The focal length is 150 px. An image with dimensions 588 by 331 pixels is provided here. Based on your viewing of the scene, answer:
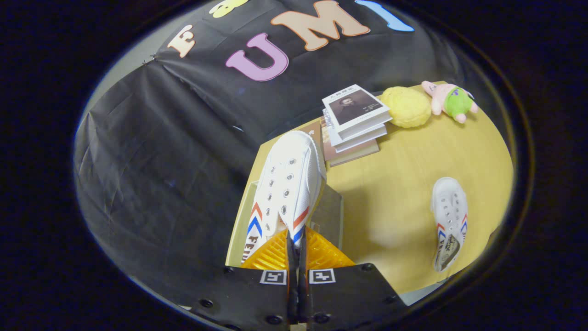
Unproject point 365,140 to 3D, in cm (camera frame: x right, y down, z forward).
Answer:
(19.9, -10.2, 40.1)

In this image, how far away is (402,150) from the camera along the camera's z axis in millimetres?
356

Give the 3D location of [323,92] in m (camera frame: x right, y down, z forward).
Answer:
(0.138, -0.486, 0.696)

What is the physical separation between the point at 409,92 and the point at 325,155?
0.375 meters

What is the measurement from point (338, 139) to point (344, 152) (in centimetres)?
5.0

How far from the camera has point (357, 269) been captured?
0.063 metres

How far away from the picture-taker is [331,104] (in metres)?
0.503

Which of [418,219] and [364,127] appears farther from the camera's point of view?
[364,127]

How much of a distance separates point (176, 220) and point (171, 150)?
458mm

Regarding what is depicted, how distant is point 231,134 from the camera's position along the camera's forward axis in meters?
0.946

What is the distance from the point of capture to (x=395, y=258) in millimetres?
220

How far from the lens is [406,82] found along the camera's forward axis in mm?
462

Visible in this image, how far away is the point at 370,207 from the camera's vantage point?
338 mm

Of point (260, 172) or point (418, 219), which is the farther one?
point (260, 172)

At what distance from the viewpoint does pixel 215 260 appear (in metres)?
0.632

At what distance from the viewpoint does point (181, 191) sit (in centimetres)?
65.2

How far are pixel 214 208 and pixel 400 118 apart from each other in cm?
101.6

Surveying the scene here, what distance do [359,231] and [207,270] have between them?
2.760 feet

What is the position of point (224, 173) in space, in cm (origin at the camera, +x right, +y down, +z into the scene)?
(-47.3, 1.6, 89.9)

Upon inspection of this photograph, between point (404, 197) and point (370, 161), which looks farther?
point (370, 161)

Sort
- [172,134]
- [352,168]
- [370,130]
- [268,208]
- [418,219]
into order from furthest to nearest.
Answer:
1. [172,134]
2. [352,168]
3. [370,130]
4. [418,219]
5. [268,208]

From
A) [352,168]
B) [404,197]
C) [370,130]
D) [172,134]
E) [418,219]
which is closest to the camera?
[418,219]

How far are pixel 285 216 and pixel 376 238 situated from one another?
0.274 meters
